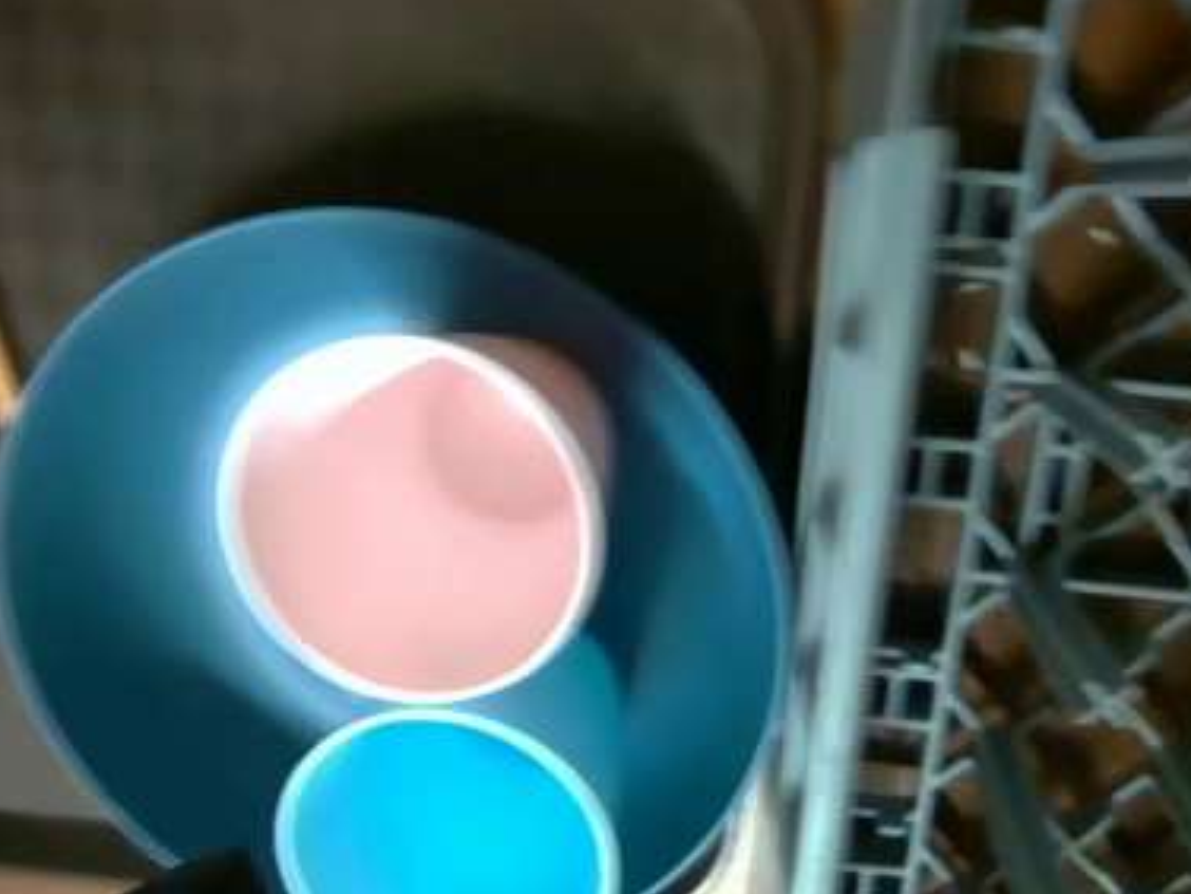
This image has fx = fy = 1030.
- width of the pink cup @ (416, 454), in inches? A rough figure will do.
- About 3 inches across.
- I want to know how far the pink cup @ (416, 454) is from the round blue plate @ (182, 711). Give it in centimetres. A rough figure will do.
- Just about 11 centimetres.
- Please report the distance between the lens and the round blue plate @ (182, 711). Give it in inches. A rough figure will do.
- 12 inches from the camera.
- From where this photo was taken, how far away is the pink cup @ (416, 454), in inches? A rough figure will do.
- The depth is 11 inches.
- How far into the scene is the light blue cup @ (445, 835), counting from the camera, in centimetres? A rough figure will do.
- Maybe 27 centimetres.
